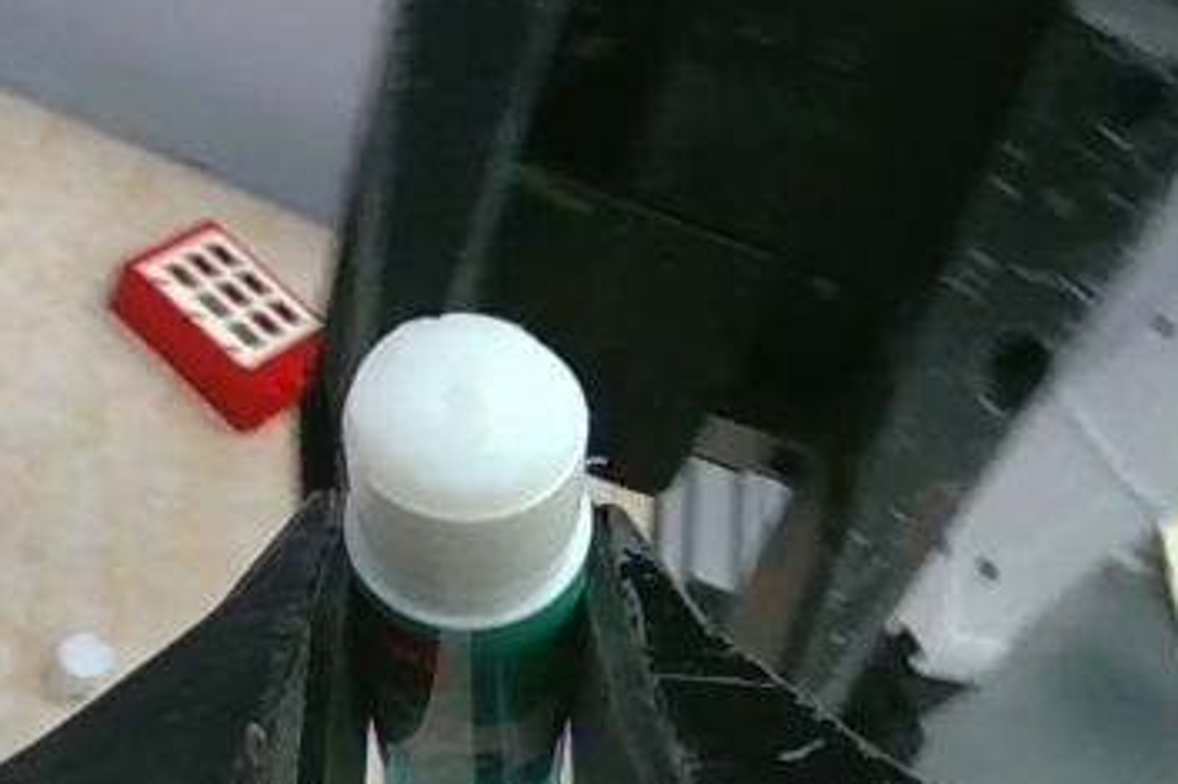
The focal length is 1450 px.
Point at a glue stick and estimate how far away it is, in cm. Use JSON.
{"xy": [465, 405], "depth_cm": 10.5}
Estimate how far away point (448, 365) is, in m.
0.107
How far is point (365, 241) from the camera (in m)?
0.176
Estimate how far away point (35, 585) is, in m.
0.597
